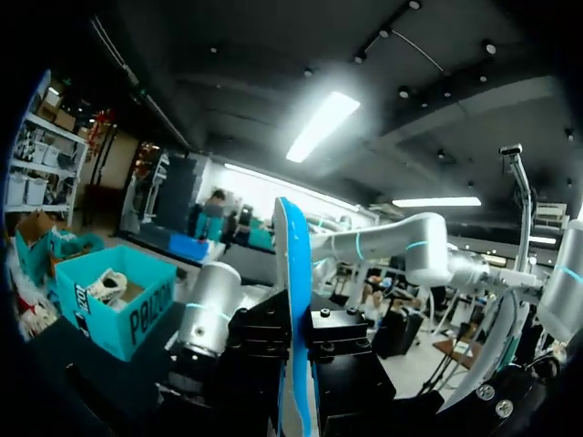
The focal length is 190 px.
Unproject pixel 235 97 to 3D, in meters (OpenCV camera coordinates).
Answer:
(-1.021, -2.099, 2.605)

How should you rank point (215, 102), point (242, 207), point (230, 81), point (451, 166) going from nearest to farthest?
point (230, 81)
point (451, 166)
point (215, 102)
point (242, 207)

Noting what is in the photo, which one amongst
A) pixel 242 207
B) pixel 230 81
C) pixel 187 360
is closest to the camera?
pixel 187 360

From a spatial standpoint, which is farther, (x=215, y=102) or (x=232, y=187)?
(x=232, y=187)

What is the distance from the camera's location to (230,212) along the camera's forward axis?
12.965 feet

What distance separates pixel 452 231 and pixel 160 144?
26.765 ft

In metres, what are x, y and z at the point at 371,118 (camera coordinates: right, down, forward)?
(1.050, -1.474, 2.281)

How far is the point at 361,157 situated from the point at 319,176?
1.350 metres

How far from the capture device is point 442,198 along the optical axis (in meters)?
2.845

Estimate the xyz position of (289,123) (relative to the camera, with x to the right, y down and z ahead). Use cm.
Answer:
(-12.7, -173.0, 301.5)

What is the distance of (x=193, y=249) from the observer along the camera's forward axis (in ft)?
4.518

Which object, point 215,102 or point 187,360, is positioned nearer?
point 187,360

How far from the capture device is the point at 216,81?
2.208 m

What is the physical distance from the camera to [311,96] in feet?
7.383

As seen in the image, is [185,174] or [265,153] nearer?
[185,174]

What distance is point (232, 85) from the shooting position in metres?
2.274

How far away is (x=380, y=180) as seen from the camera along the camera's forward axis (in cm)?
400.2

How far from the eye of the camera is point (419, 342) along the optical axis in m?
1.983

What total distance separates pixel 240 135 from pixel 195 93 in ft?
4.926

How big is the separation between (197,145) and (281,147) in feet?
6.793

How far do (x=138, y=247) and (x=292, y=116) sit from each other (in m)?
2.795

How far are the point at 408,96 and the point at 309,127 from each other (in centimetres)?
132.5

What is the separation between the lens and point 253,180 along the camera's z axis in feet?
14.894
